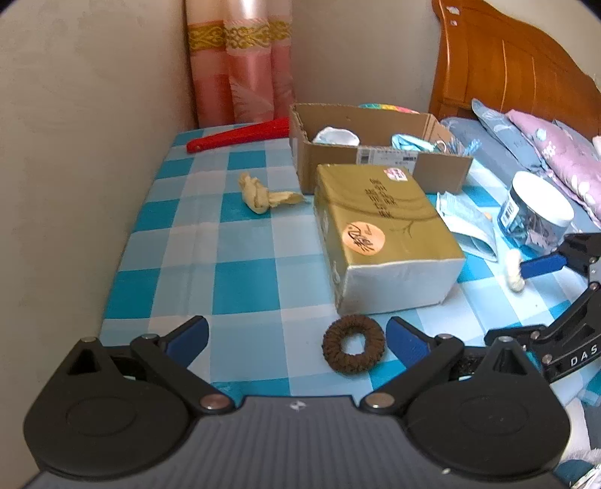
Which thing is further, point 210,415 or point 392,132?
point 392,132

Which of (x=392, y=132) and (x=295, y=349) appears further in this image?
(x=392, y=132)

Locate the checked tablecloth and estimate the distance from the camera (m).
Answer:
(240, 256), 0.260 m

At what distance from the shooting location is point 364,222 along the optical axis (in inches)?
7.85

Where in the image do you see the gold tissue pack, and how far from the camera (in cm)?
(382, 233), 19.2 cm

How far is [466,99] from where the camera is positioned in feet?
3.015

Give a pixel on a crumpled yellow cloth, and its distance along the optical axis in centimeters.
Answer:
(263,193), 29.3 centimeters

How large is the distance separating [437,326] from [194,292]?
20.9cm

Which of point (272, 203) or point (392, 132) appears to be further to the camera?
point (392, 132)

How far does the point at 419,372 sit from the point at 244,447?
2.03 inches

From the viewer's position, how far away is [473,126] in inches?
36.11

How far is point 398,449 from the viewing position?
4.4cm

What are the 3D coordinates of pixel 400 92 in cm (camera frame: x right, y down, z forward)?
(47.8, -74.7, 108.5)

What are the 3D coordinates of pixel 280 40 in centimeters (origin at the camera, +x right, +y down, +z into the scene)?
(-4.0, -48.8, 50.6)

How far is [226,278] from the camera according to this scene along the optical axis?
0.242 m

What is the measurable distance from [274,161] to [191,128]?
328 mm

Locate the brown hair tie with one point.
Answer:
(354, 345)

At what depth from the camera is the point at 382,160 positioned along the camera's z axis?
295 millimetres

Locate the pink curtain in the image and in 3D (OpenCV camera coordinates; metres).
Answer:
(240, 64), at (-0.115, -0.379, 0.462)

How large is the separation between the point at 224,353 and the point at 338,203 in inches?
5.67

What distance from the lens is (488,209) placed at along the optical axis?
326 millimetres

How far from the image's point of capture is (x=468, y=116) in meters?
0.977
